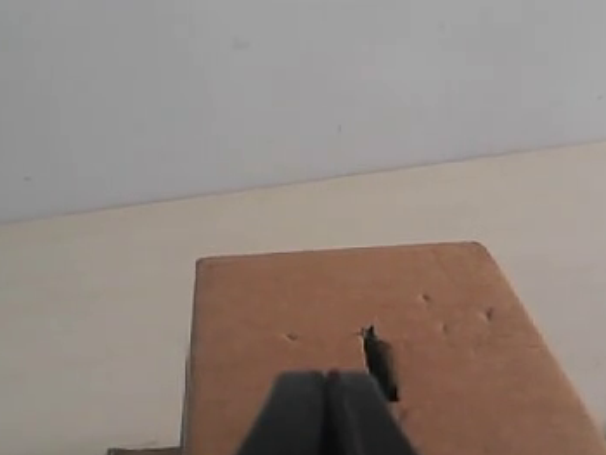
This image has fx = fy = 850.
Input: Depth reading at the box near column 468, row 402, in inches? A rough figure will do. Number only.
Output: 11
Input: Does the camera see the surface at column 270, row 128 from a shorter distance than the surface at column 239, row 288? Return a boolean.
Output: false
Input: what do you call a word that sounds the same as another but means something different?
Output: it's called a homophone.
Input: Depth of the surface at column 258, row 333 from the viewer, in inches? A rough figure will do. Number only.
Output: 13
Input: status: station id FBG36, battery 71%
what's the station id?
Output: FBG36
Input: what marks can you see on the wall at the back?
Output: a few small dark specks
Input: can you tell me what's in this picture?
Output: a brown cardboard-looking box with a dark slit in its top sits on a pale surface by a whitish wall, with a blurry dark gripper at the bottom edge.
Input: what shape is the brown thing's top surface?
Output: roughly rectangular, with rounded corners
